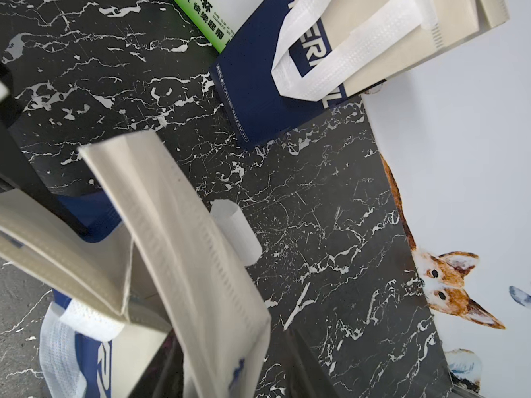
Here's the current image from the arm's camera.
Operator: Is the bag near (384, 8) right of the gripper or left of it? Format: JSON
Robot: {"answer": "right"}
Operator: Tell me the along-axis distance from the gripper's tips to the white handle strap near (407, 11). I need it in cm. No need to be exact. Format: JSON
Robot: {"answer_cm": 15}
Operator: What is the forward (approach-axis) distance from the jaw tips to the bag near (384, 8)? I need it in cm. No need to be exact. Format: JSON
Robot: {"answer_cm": 16}
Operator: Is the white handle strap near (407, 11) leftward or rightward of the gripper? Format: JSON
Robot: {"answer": "right"}
